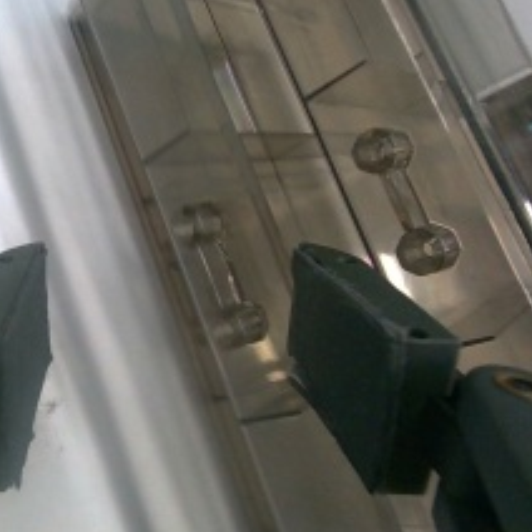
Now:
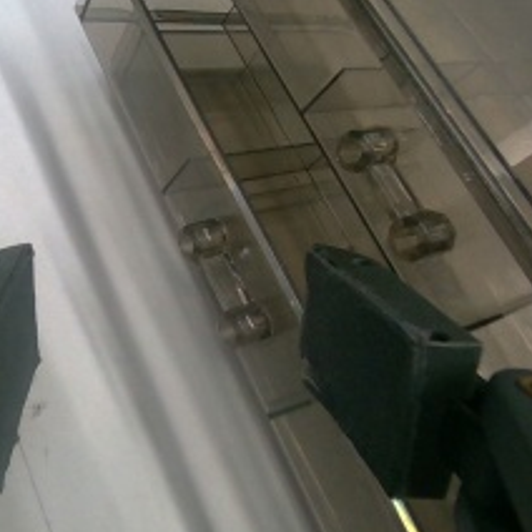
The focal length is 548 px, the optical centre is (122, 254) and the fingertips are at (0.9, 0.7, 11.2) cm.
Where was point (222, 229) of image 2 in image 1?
[219, 216]
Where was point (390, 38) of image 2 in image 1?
[433, 34]
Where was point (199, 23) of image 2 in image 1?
out of view
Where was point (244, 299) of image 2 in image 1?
[236, 296]
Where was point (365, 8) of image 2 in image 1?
out of view
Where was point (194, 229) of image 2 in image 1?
[193, 212]
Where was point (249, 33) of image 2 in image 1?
[257, 1]
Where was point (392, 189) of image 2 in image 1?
[407, 197]
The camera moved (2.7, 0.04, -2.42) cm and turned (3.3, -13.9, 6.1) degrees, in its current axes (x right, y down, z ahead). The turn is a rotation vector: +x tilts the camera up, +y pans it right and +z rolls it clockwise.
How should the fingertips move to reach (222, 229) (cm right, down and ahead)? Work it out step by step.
Same point in image 1: (219, 216)
Lens distortion: small
With the camera's turn undone = (219, 216) rotated by (-3.3, 13.9, -6.1) degrees = (361, 228)
Disparity in x = 361 − 222 = 139 px
Pixels from centre = 361 − 122 = 239 px
Depth = (focal length × move right − pixels from centre × move ahead) ÷ disparity = (548 × 2.7 − 239 × (-2.42)) ÷ 139 = (1479.6 − (-578.38)) ÷ 139 = 2057.98 ÷ 139 = 14.8 cm
Right of the camera = (x − centre x) × depth ÷ focal length = (222 − 122) × 14.8 ÷ 548 = 2.7 cm
Down from the camera = (y − centre y) × depth ÷ focal length = (229 − 254) × 14.8 ÷ 548 = -0.7 cm
From the fingertips = (right, down, depth) − fingertips = (2.7, -0.7, 14.8) − (0.9, 0.7, 11.2) = (1.8, -1.4, 3.6) cm
Between the fingers? no
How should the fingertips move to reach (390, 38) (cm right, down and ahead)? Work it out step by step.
Same point in image 1: (433, 34)
Lens distortion: small
With the camera's turn undone = (433, 34) rotated by (-3.3, 13.9, -6.1) degrees = (599, -12)
Disparity in x = 599 − 390 = 209 px
Pixels from centre = 599 − 122 = 477 px
Depth = (focal length × move right − pixels from centre × move ahead) ÷ disparity = (548 × 2.7 − 477 × (-2.42)) ÷ 209 = (1479.6 − (-1154.34)) ÷ 209 = 2633.94 ÷ 209 = 12.6 cm
Right of the camera = (x − centre x) × depth ÷ focal length = (390 − 122) × 12.6 ÷ 548 = 6.2 cm
Down from the camera = (y − centre y) × depth ÷ focal length = (38 − 254) × 12.6 ÷ 548 = -5.0 cm
From the fingertips = (right, down, depth) − fingertips = (6.2, -5.0, 12.6) − (0.9, 0.7, 11.2) = (5.3, -5.7, 1.4) cm
Between the fingers? no
